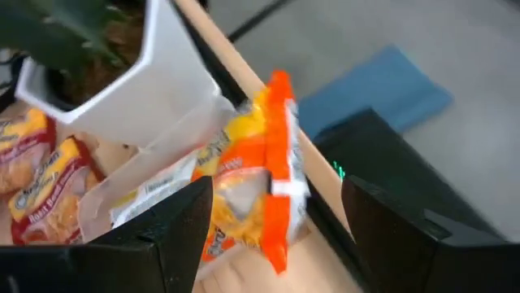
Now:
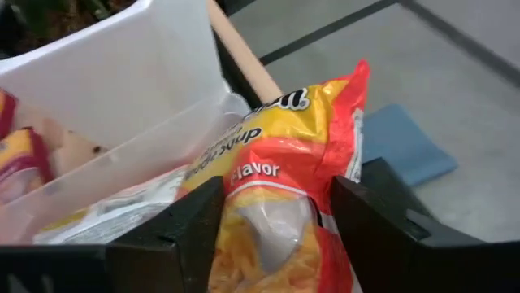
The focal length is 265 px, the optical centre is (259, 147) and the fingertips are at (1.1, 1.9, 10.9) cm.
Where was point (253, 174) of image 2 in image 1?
[227, 168]
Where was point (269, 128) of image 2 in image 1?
[235, 133]
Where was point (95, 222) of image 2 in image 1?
[145, 199]
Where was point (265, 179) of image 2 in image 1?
[233, 169]
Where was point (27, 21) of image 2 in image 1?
[71, 78]
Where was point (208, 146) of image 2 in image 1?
[210, 137]
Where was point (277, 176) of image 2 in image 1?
[241, 165]
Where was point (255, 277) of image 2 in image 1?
[235, 224]
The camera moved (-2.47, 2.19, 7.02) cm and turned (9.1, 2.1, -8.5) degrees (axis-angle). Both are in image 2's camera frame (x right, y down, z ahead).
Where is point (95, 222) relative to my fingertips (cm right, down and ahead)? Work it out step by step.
Match in image 1: (145, 199)
Lens distortion: small
Without the rotation = (145, 199) rotated by (-9.1, -2.1, 8.5) degrees = (118, 226)
Shift in x = 118 - 95 = 23 px
Pixels from centre = 118 - 259 = -141 px
Depth = (focal length * move right - pixels from centre * move ahead) / shift = (265 * (-2.47) - (-141) * 7.02) / 23 = (-654.55 - (-989.82)) / 23 = 335.27 / 23 = 14.6 cm
Right of the camera: about -9.2 cm
Down from the camera: about 4.2 cm
From the fingertips = (right, down, depth) - fingertips = (-9.2, 4.2, 14.6) - (1.1, 1.9, 10.9) = (-10.3, 2.3, 3.7) cm
Would closing now pinch that exact spot? no
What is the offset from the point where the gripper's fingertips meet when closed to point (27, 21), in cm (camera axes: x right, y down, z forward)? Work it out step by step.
Match in image 1: (71, 78)
Lens distortion: small
Without the rotation = (71, 78) rotated by (-9.1, -2.1, 8.5) degrees = (72, 93)
Shift in y = 93 - 21 = 72 px
Pixels from centre = 93 - 147 = -54 px
Depth = (focal length * move down - pixels from centre * move ahead) / shift = (265 * 2.19 - (-54) * 7.02) / 72 = (580.35 - (-379.08)) / 72 = 959.43 / 72 = 13.3 cm
Right of the camera: about -11.8 cm
Down from the camera: about -6.4 cm
From the fingertips = (right, down, depth) - fingertips = (-11.8, -6.4, 13.3) - (1.1, 1.9, 10.9) = (-12.9, -8.3, 2.4) cm
Would closing now pinch that exact spot? no
